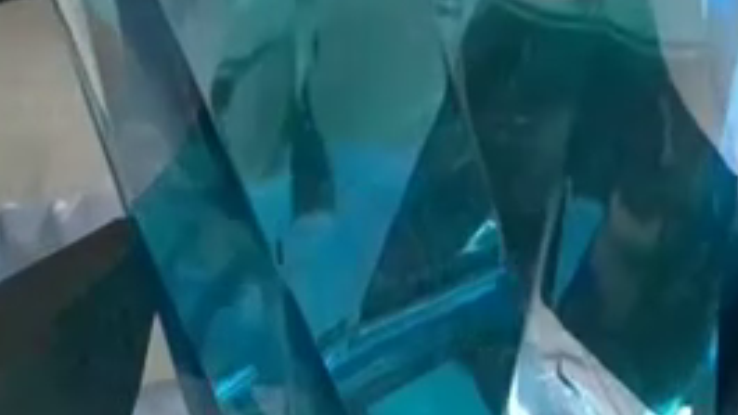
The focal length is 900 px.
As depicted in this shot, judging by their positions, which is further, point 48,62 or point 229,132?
point 48,62

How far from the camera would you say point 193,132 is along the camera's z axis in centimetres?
8.1

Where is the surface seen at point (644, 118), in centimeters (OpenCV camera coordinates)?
(2.4, -0.8, 7.9)

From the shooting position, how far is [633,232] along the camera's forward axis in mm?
84

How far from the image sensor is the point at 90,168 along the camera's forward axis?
163.8 centimetres

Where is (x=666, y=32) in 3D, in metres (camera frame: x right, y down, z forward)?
(0.025, -0.015, 0.076)

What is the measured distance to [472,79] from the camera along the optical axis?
3.07 inches

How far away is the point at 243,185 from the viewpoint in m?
0.082

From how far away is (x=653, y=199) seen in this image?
0.083 meters

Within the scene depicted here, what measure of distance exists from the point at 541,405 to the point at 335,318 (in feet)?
0.074

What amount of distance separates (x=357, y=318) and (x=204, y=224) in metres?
0.017

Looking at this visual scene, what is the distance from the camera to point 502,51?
77 millimetres

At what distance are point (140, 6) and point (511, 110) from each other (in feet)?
0.110

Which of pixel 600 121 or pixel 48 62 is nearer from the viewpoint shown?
pixel 600 121

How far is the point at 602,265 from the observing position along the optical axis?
0.086 meters

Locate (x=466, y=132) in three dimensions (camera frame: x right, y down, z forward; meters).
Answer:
(0.009, -0.007, 0.080)

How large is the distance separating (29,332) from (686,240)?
5.9cm

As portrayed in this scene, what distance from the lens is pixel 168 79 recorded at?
0.079 meters
